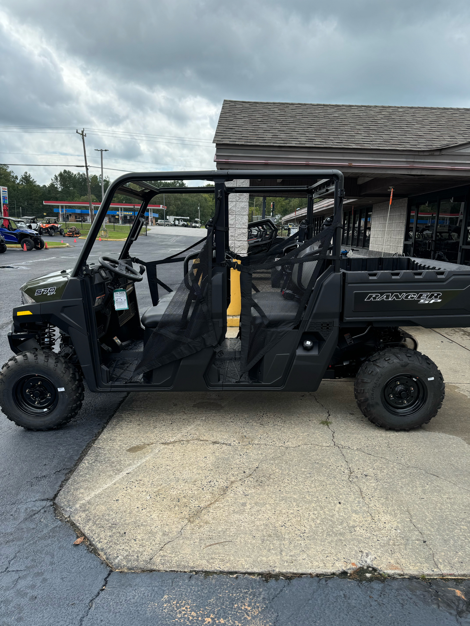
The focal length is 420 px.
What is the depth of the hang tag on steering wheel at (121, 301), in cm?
352.3
